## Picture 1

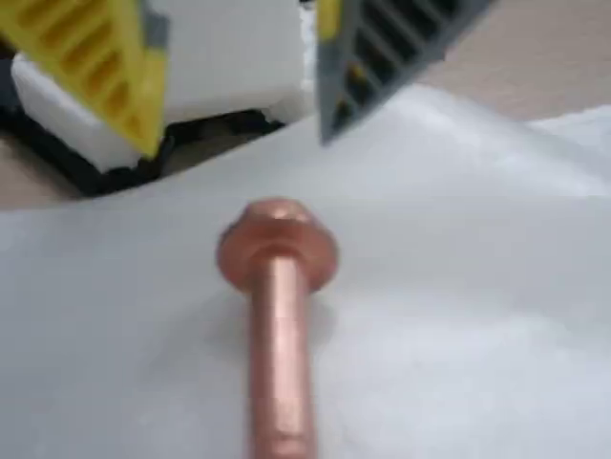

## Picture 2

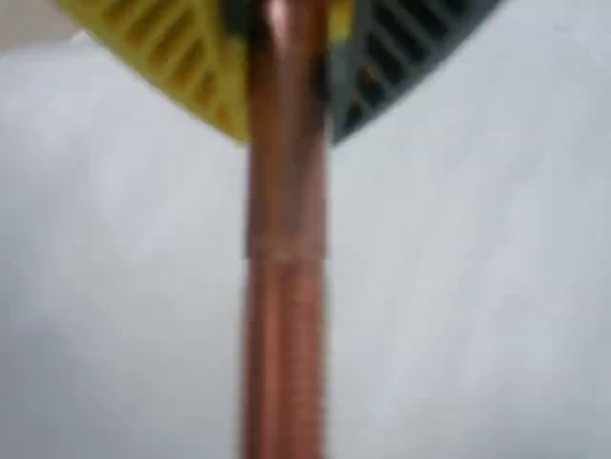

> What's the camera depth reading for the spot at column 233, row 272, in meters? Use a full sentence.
The spot at column 233, row 272 is at a depth of 0.226 m.
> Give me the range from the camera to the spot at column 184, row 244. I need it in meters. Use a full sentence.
The camera sees the spot at column 184, row 244 at a depth of 0.220 m.
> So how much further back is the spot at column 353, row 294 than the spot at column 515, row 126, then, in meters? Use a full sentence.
Relative to the spot at column 515, row 126, the spot at column 353, row 294 is further back by 0.036 m.
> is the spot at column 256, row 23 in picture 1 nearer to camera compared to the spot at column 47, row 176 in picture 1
Yes.
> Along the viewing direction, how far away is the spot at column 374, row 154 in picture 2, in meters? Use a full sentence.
The spot at column 374, row 154 in picture 2 is at a depth of 0.202 m.
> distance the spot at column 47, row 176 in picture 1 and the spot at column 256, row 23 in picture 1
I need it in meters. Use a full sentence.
A string stretched from the spot at column 47, row 176 in picture 1 to the spot at column 256, row 23 in picture 1 would measure 0.092 m.
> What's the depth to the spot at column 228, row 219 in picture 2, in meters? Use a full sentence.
Along the camera's viewing axis, the spot at column 228, row 219 in picture 2 is 0.214 m out.
